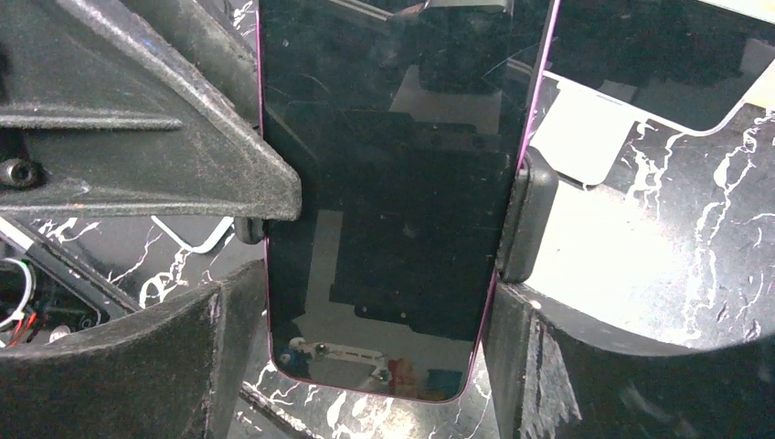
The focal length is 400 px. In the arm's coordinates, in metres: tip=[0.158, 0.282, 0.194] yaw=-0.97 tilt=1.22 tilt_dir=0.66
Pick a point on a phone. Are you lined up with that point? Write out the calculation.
Phone: pixel (402, 82)
Going straight down, the gripper lands at: (367, 270)
Gap right in the image ≈ 0.022 m
Gap up in the image ≈ 0.030 m
Image right, in the arm's axes = (cos(yaw), sin(yaw)) = (cos(-0.97), sin(-0.97)) = (0.565, -0.825)
Image up, in the arm's axes = (-sin(yaw), cos(yaw)) = (0.825, 0.565)
Move = gap right × image right + gap up × image up = 0.022 × (0.565, -0.825) + 0.030 × (0.825, 0.565) = (0.037, -0.001) m
Target = tip + move = (0.158, 0.282) + (0.037, -0.001) = (0.195, 0.281) m
Length of the move = √(0.037² + (-0.001)²) = 0.037 m
Lined up (within 0.02 m)? 0.037 ≥ 0.02, so no
